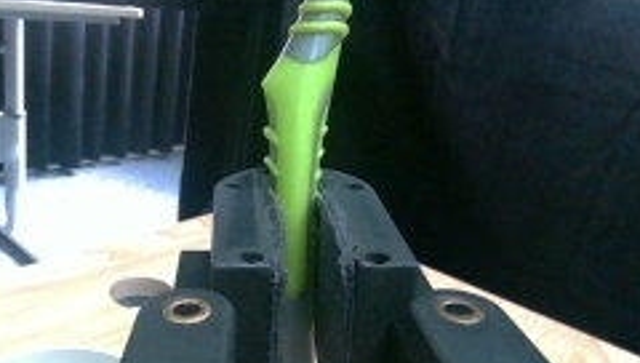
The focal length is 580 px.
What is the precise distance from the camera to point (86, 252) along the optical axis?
0.47 meters

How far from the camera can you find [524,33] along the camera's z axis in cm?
121.9

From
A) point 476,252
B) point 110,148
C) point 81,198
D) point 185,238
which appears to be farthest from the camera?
point 110,148

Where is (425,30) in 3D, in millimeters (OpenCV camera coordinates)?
(222, -326, 1318)

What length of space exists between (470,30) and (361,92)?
0.28 meters

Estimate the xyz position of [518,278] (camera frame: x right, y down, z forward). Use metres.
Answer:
(0.411, 0.206, 1.281)

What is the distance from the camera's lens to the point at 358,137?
4.720ft

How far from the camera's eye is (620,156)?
3.806 ft

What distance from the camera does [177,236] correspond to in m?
0.53

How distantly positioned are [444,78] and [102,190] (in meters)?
1.35

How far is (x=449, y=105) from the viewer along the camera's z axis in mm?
1314

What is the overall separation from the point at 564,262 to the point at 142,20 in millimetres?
1772

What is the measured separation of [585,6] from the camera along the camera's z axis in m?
1.16

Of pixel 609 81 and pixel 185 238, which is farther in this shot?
pixel 609 81

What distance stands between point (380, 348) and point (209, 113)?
140.9 cm

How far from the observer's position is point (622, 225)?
116.9 cm

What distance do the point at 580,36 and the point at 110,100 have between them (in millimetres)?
1728

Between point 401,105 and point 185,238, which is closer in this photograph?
point 185,238

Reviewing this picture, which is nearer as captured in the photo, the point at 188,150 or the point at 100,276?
the point at 100,276

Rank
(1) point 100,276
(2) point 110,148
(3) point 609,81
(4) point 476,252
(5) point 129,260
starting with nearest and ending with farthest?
(1) point 100,276, (5) point 129,260, (3) point 609,81, (4) point 476,252, (2) point 110,148

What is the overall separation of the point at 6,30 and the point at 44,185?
71.8 cm

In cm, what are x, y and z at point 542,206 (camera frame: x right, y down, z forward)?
(44.1, 5.3, 124.0)

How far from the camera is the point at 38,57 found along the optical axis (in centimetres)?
194.0
